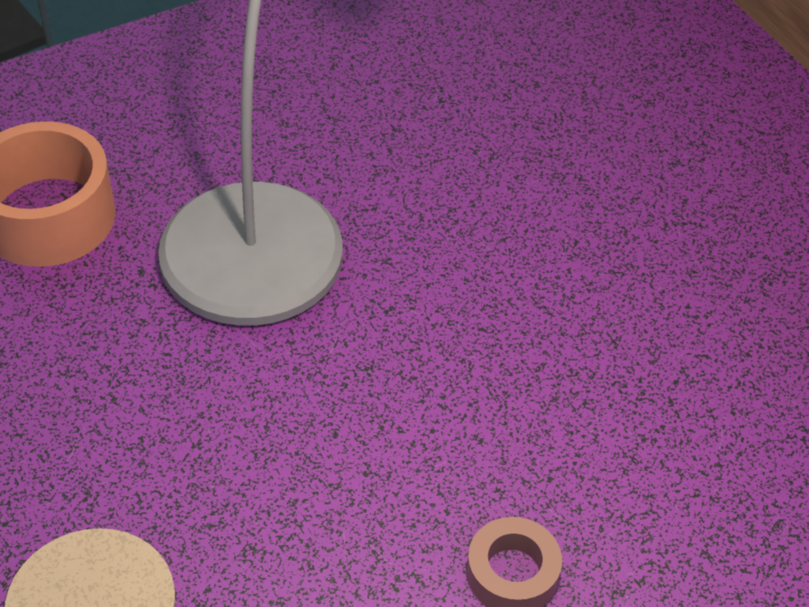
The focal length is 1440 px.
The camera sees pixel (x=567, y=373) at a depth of 94.8 centimeters.
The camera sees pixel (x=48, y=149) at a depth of 102.7 centimeters.
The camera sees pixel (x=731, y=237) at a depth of 103.0 centimeters.
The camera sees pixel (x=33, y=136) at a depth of 101.5 centimeters.
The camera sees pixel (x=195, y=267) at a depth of 97.5 centimeters.
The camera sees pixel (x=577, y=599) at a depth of 84.1 centimeters.
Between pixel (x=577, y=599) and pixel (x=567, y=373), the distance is 16.6 centimeters.
